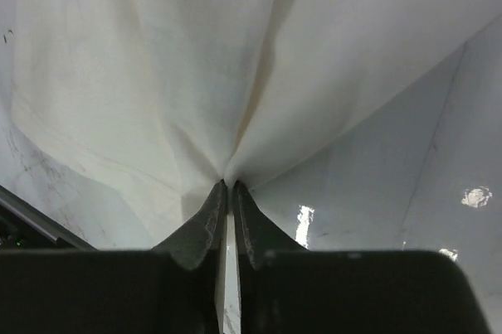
<question>Quick one: fingertip distance to the white cloth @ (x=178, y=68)?
A. 6cm B. 3cm C. 11cm</question>
<answer>A</answer>
